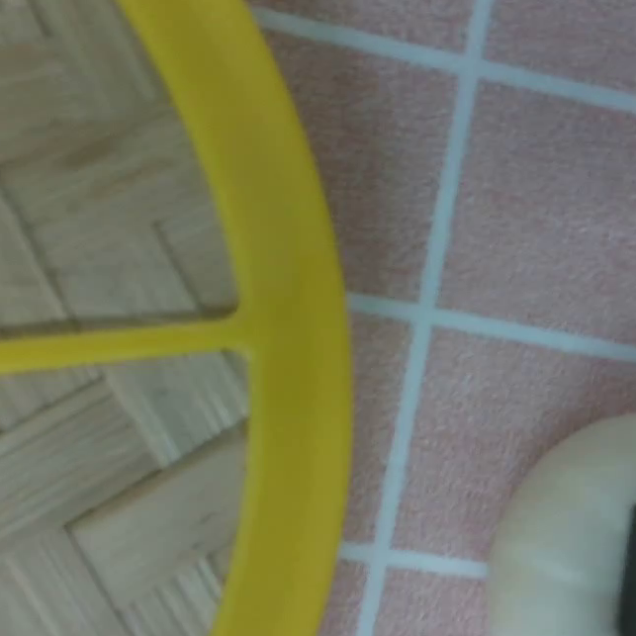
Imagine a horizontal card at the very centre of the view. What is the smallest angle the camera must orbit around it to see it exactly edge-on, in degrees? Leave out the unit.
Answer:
88
